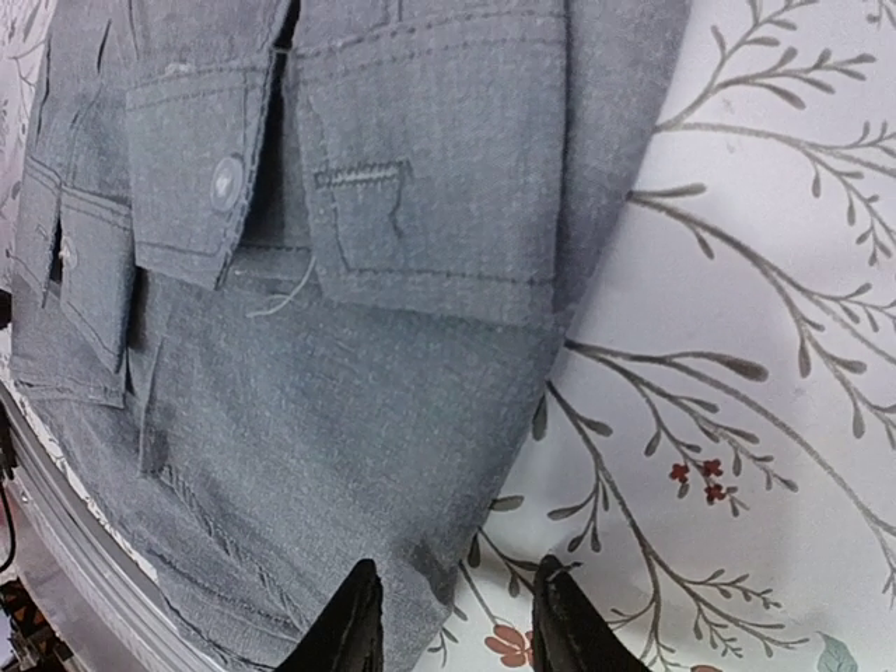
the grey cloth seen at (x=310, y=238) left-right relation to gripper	left
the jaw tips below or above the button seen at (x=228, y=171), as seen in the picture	below
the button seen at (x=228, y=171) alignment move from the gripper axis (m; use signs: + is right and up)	(-0.048, 0.080)
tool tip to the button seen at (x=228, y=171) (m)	0.099
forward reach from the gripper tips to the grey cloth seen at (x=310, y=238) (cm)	2.7
